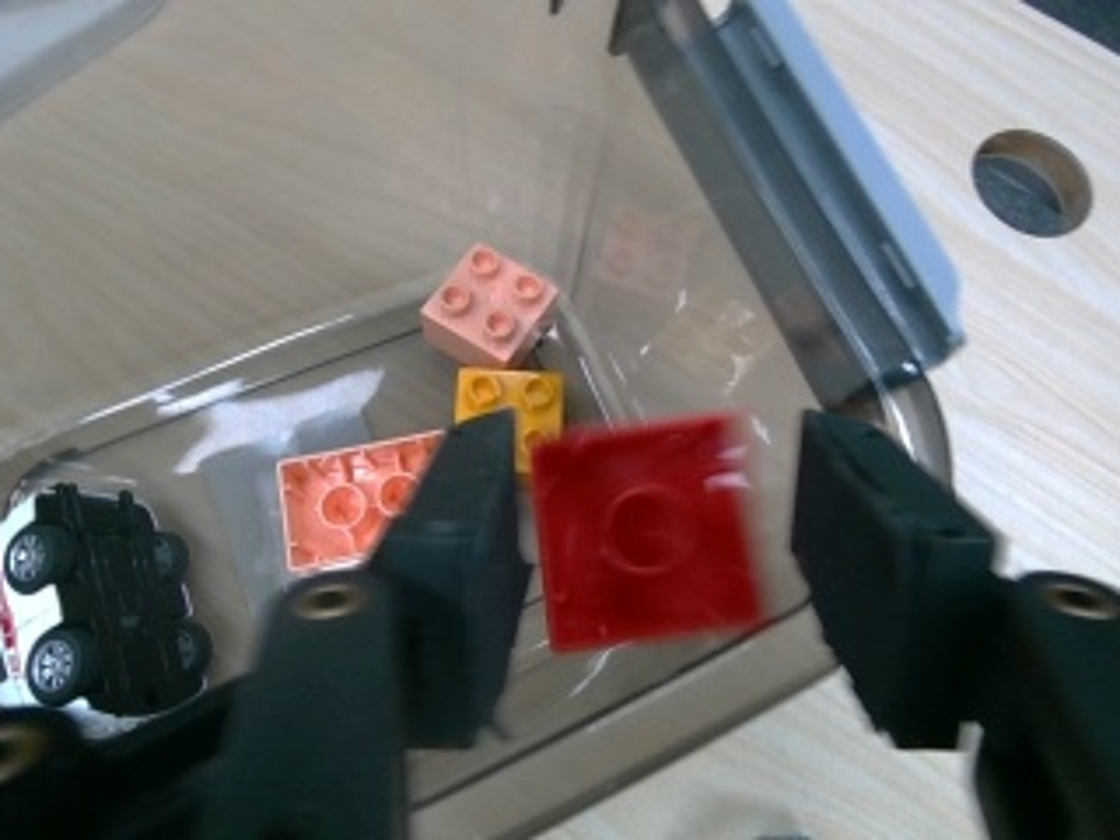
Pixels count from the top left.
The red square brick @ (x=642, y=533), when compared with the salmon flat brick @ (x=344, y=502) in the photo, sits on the right.
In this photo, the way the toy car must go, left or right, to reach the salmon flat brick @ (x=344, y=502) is right.
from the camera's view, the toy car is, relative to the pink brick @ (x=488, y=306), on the left.
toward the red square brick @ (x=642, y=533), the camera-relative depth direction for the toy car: closer
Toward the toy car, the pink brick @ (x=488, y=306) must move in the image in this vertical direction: down.
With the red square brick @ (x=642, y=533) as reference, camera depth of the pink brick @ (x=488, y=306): farther.
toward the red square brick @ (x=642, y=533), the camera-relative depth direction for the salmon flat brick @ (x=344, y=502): closer
